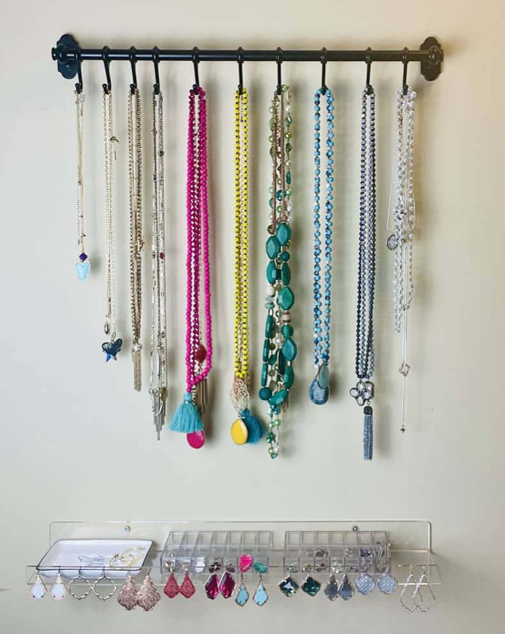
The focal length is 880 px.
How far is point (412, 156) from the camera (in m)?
1.276
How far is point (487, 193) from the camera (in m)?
1.305
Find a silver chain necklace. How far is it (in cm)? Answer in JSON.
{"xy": [159, 273], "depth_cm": 130.7}
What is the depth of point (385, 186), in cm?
130.5
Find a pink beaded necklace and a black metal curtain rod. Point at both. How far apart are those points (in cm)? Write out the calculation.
Pink beaded necklace: pixel (195, 277), depth ≈ 128.1 cm
Black metal curtain rod: pixel (74, 53), depth ≈ 124.7 cm
Difference across the image ≈ 35.8 cm
Depth difference = 128.1 − 124.7 = 3.4 cm
Straight-line distance = √(difference across the image² + depth difference²) = √(35.8² + 3.4²) = 36.0 cm
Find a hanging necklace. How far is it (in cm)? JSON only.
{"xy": [366, 270], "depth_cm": 128.2}
